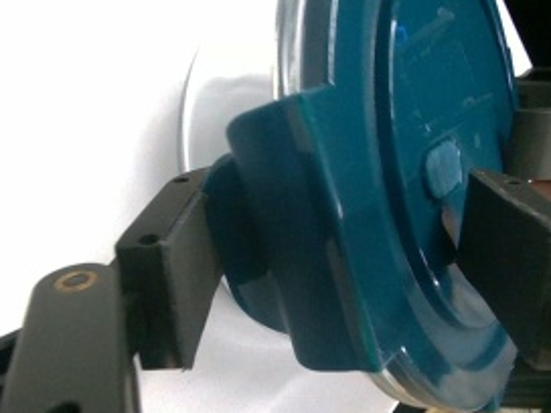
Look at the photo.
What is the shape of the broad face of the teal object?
The broad face is round, with a raised circular rim.
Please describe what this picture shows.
The picture shows a close view of a glossy teal, lid-like plastic object with a protruding tab, positioned between dark gripper fingers above a white surface.
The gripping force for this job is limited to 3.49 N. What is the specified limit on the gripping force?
3.49 N
farther from camera: pixel x=21, y=126 than the teal lid at x=391, y=173? (Y/N)
Y
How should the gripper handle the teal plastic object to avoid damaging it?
Grip it firmly but gently.
